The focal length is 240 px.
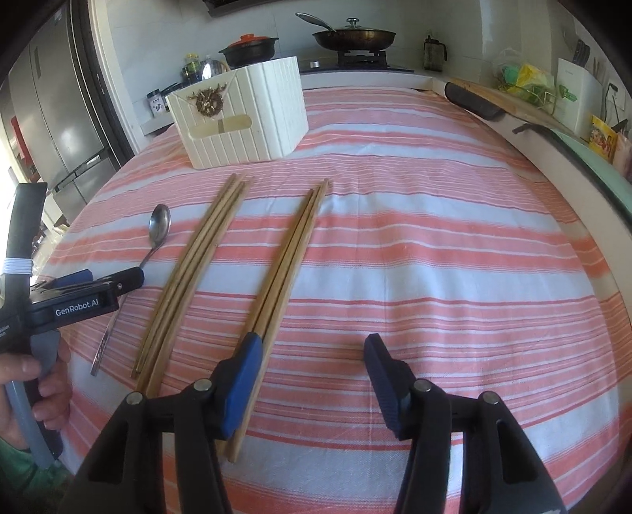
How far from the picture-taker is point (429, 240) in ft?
0.53

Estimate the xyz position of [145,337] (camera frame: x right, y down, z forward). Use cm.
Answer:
(-12.0, 4.6, 14.1)

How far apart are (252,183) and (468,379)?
25.5 centimetres

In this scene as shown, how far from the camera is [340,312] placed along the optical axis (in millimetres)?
139

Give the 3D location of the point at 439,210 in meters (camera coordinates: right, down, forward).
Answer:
(0.108, -0.053, 0.180)

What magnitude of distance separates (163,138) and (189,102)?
0.45 m

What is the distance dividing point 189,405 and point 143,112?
3.495 ft

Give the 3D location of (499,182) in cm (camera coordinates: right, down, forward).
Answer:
(21.5, -10.3, 20.1)

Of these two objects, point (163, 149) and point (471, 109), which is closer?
point (471, 109)

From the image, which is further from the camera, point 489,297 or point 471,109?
point 471,109

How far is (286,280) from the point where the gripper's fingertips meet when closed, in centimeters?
4.4

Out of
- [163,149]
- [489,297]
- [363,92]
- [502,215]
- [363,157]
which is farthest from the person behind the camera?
[363,92]

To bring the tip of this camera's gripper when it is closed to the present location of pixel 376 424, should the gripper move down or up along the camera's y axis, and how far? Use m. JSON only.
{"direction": "down", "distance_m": 0.036}

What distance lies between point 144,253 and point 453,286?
0.27 metres

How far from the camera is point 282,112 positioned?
23.4 centimetres

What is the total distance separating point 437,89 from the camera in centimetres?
46.9

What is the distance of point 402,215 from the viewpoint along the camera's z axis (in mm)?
181

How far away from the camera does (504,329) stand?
0.11 m

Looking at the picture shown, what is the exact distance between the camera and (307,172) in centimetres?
24.2

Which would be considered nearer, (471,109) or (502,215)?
(502,215)

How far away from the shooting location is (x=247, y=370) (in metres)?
0.09

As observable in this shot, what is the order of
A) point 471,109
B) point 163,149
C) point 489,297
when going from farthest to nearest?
point 163,149
point 471,109
point 489,297

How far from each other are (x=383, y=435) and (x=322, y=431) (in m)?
0.03

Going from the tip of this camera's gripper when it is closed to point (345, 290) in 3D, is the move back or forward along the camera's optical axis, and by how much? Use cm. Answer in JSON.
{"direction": "forward", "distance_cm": 1.9}

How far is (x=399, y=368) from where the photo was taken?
0.09 meters

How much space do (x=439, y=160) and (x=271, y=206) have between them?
20.0 cm

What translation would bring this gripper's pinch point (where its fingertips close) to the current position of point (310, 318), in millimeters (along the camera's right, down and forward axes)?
(-2, -10, 10)
